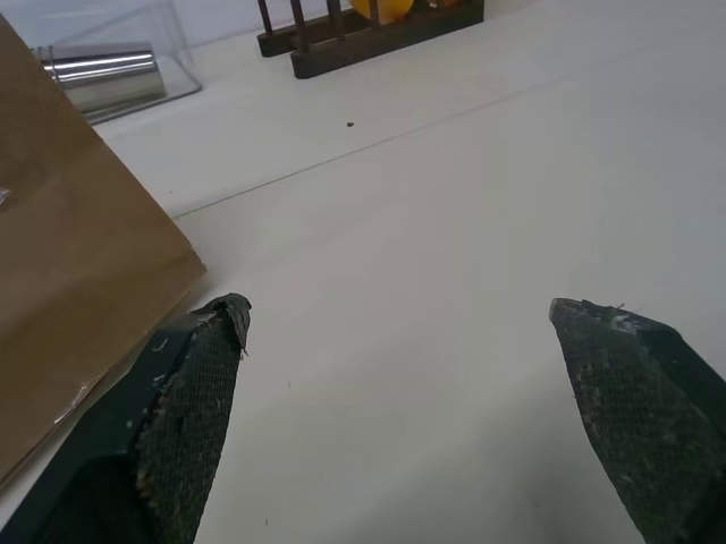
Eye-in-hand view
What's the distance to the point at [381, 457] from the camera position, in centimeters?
The point at [381, 457] sits about 12.5 centimeters away.

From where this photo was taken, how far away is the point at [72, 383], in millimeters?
The point at [72, 383] sits about 152 millimeters away.

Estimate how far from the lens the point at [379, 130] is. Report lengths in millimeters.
That's 294 millimeters.

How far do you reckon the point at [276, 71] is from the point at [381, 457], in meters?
It's about 0.395 meters.

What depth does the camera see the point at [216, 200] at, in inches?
10.2 inches, roughly.

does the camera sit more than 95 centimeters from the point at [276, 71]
No

